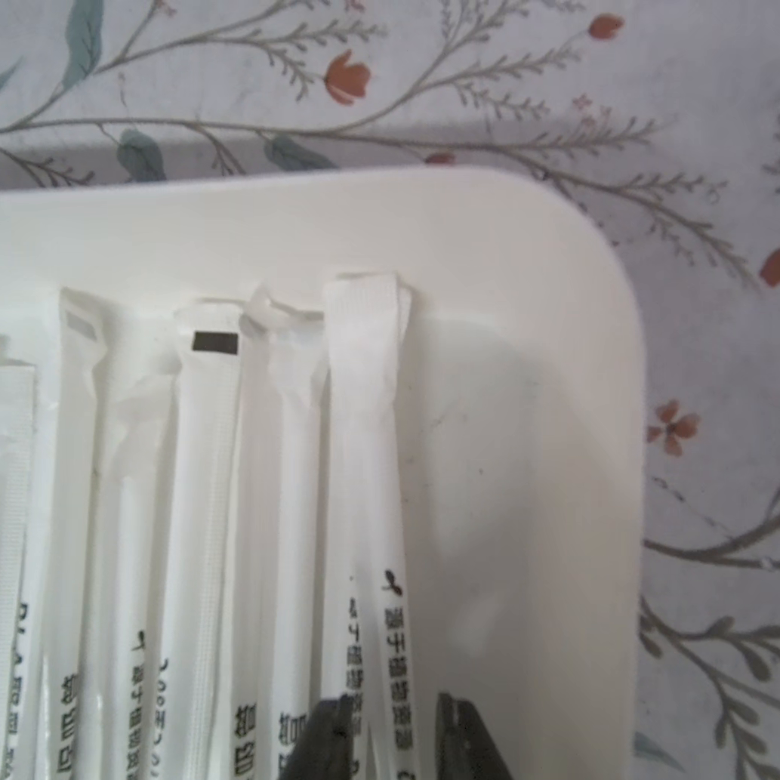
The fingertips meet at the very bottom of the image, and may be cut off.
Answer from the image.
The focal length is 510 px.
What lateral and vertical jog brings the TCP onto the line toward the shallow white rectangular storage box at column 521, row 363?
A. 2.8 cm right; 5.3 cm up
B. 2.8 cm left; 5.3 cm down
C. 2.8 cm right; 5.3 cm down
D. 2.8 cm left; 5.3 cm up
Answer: A
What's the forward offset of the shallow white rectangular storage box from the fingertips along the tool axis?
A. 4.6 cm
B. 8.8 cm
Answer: A
